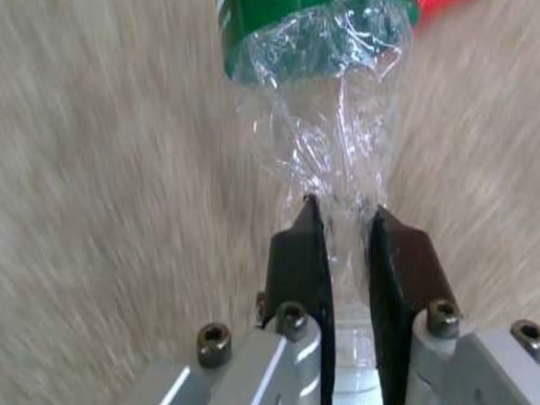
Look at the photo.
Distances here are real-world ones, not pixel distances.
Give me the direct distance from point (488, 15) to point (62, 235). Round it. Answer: 0.25 m
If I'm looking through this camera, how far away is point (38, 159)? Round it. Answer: 0.22 m
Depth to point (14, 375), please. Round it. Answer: 0.19 m
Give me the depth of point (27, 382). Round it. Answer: 0.19 m
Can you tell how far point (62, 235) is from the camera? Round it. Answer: 0.21 m
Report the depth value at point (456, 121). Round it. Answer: 0.20 m
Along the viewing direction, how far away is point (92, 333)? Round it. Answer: 0.19 m
